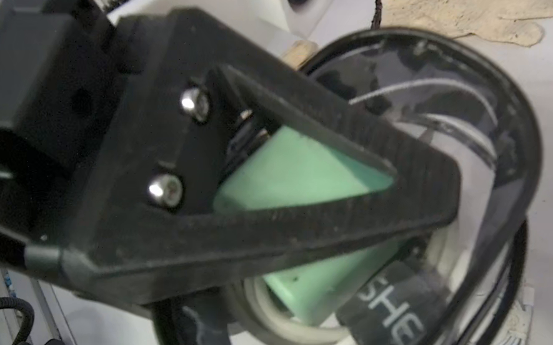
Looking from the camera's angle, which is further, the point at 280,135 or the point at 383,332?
the point at 280,135

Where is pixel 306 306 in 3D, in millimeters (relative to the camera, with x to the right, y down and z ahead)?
(7, 29, 94)

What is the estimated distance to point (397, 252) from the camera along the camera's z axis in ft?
0.307

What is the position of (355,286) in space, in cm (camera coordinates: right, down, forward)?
(1.9, 2.5, 9.4)

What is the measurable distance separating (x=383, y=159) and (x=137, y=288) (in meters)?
0.059

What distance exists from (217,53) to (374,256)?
58 millimetres

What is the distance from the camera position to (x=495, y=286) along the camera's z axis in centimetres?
8.4

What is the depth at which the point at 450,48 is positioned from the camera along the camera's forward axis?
0.109m

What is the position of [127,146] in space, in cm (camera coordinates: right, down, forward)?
(-3.0, -0.4, 9.7)

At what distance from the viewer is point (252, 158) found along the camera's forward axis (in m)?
0.112

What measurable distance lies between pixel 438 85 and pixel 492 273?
0.166 ft

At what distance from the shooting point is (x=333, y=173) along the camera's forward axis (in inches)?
3.98

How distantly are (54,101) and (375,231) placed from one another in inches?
2.77

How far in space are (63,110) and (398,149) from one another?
7.2 centimetres

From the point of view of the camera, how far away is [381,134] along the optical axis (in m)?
0.097

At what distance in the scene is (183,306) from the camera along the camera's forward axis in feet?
0.337

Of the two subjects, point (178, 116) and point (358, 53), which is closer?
point (178, 116)

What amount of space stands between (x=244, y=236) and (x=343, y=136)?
0.102 feet

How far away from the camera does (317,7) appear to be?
0.563 feet

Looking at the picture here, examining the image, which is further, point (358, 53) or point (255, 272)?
point (358, 53)

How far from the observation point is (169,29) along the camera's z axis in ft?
0.363
